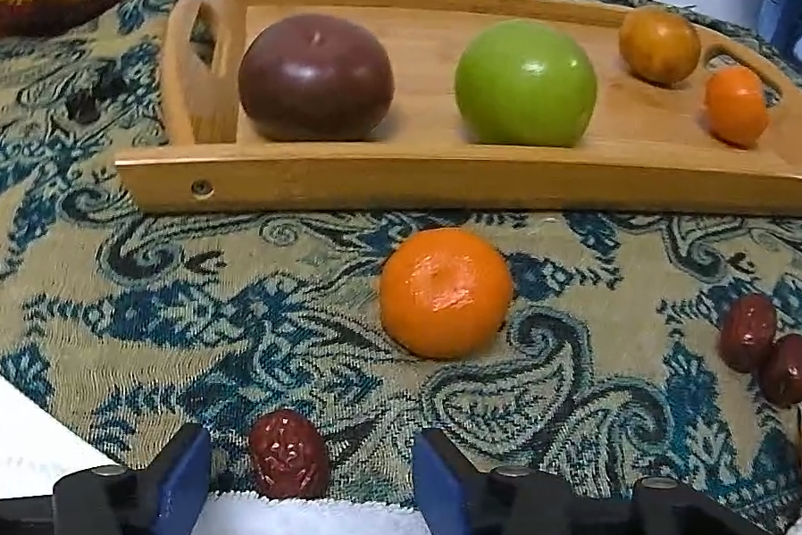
[request] Putting the wrinkled red date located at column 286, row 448 into the spot the green fruit located at column 524, row 86 currently occupies means moving it which way in the image, right or left?
[reply] Right.
[request] With y measured upward from the image's bottom edge, which of the wrinkled red date or the green fruit located at column 524, row 86 comes first when sorting by y descending?
[reply] The green fruit.
[request] If the green fruit located at column 524, row 86 is towed to the left on screen, is it being pulled toward the dark red round fruit located at column 316, row 77?
[reply] Yes.
[request] If you convert top-origin pixel y to y-up coordinates using y' = height - y, which has the larger y', the green fruit located at column 524, row 86 or the wrinkled red date?
[reply] The green fruit.
[request] If claim one is that the wrinkled red date is narrower than the green fruit located at column 524, row 86 and claim two is that the wrinkled red date is wider than the green fruit located at column 524, row 86, which is accurate, claim one or claim two?
[reply] Claim one.
